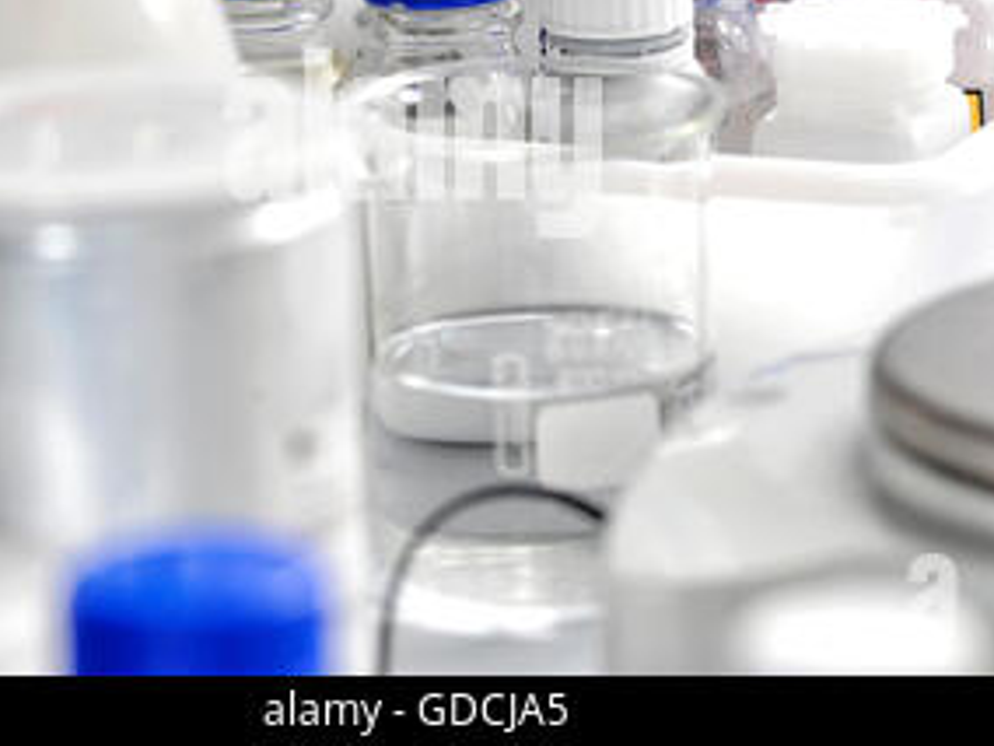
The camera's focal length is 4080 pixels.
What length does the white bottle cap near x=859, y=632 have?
4.4 centimeters.
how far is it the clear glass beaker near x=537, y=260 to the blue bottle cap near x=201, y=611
30.3 centimeters.
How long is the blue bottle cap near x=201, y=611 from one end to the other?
4.2 centimeters.
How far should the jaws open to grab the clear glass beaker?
8.0 centimeters.
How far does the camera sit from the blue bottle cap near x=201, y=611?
68.8 centimeters.
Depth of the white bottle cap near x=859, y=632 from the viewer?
70.4 centimeters.
